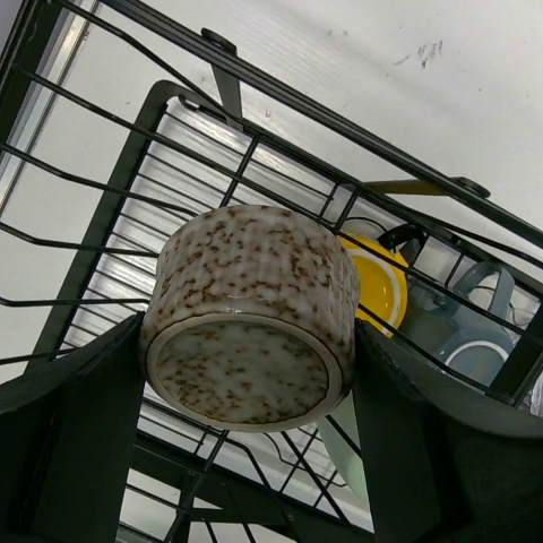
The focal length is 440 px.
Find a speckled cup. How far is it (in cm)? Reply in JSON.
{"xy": [246, 338], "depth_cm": 11.8}
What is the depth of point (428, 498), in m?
0.07
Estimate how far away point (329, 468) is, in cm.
42.2
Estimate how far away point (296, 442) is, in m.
0.41
